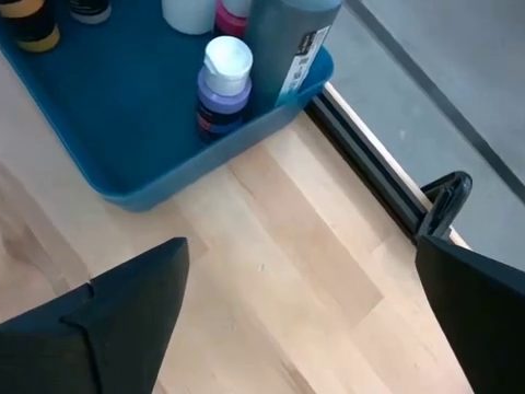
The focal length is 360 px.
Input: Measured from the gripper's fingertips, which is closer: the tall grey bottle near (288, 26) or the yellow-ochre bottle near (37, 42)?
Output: the tall grey bottle
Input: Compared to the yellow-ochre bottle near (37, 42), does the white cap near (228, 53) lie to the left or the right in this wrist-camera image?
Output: right
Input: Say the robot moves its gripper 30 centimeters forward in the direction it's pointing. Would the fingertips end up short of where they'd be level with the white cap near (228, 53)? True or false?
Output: false
